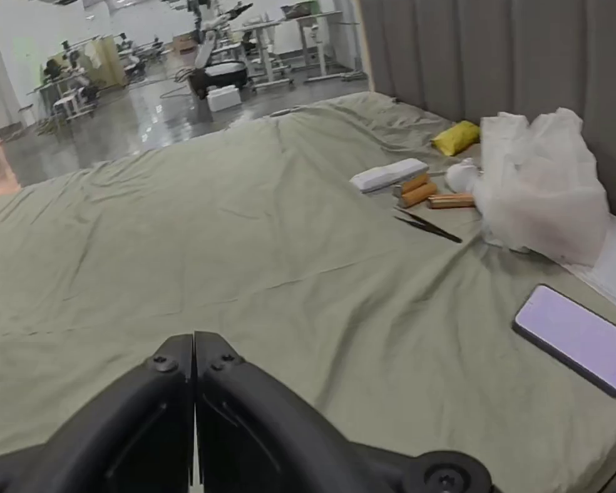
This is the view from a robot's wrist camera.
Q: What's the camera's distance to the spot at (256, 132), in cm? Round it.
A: 100cm, roughly.
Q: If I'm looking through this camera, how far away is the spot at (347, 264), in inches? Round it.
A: 19in or so.
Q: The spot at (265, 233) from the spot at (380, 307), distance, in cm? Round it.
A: Straight line: 24cm.
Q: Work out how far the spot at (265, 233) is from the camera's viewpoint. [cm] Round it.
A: It's about 57cm away.
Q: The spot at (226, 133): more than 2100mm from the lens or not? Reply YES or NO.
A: NO
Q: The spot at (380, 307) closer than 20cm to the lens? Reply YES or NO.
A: NO
